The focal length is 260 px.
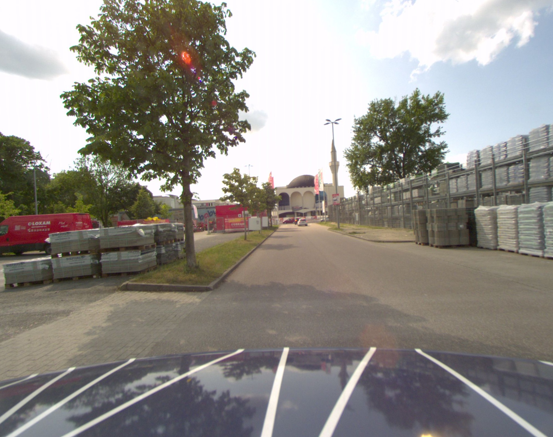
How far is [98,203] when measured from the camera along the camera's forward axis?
57630 millimetres

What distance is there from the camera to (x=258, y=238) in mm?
19446

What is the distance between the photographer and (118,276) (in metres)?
7.10

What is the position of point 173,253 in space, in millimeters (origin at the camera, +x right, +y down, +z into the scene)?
(-3740, 1299, 9589)

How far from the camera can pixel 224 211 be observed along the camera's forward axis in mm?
36140

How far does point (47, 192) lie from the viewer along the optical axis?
5368 cm

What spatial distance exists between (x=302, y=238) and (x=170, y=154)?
1489 cm

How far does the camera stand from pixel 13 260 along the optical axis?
51.2 feet

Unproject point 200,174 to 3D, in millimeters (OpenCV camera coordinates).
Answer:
(-2167, -1248, 7468)

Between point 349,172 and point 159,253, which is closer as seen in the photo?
point 159,253

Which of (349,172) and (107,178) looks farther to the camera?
(107,178)

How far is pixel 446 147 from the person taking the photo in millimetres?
42036

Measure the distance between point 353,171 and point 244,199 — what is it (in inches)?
1364

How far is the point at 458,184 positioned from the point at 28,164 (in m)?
70.9

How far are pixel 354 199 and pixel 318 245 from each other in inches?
968

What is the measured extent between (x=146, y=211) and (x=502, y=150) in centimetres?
3788

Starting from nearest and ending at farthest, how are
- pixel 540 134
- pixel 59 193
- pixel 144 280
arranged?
pixel 144 280
pixel 540 134
pixel 59 193

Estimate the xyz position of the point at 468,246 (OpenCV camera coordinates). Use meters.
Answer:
(7.76, 1.13, 10.00)

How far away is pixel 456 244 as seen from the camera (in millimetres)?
10029

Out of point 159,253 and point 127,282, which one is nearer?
point 127,282

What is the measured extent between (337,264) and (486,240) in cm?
585

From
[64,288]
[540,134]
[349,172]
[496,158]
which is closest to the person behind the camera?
[64,288]

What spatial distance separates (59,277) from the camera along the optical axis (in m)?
7.17
